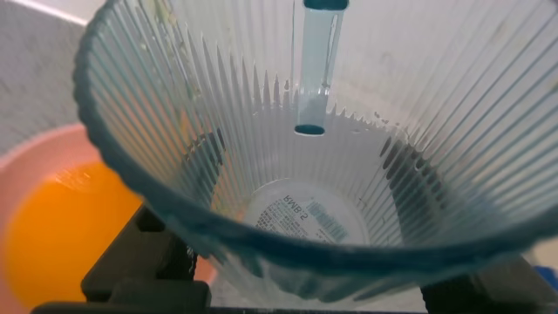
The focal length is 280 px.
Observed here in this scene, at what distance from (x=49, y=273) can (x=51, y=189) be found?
0.185ft

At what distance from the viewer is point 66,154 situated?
0.652ft

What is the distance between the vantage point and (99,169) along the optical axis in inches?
8.77

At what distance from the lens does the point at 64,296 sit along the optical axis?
0.180 meters

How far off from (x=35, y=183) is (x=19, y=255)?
46 mm

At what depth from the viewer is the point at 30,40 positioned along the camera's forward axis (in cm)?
27.1

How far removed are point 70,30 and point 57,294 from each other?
268 millimetres

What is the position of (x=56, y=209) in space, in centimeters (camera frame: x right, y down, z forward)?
(-15.7, 3.5, 19.9)

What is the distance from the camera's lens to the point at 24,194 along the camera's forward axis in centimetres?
18.4

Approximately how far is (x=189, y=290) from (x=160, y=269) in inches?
0.43

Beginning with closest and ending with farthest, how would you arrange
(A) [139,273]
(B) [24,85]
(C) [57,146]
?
1. (A) [139,273]
2. (C) [57,146]
3. (B) [24,85]

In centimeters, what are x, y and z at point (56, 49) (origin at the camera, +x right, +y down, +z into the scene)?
(-22.2, -11.1, 28.1)

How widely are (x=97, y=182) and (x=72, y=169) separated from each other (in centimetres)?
1.9

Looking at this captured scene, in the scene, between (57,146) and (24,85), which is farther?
(24,85)

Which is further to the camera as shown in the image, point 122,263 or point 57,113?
point 57,113

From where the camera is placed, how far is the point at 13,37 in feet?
0.864

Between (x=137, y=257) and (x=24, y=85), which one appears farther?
(x=24, y=85)

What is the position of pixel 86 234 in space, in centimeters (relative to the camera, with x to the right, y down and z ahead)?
(-14.1, 5.5, 20.8)

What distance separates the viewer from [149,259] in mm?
71

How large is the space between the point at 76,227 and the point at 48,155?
55 millimetres

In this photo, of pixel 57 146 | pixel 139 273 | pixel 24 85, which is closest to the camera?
pixel 139 273

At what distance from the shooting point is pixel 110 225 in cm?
22.0

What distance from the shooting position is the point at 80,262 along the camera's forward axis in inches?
7.84
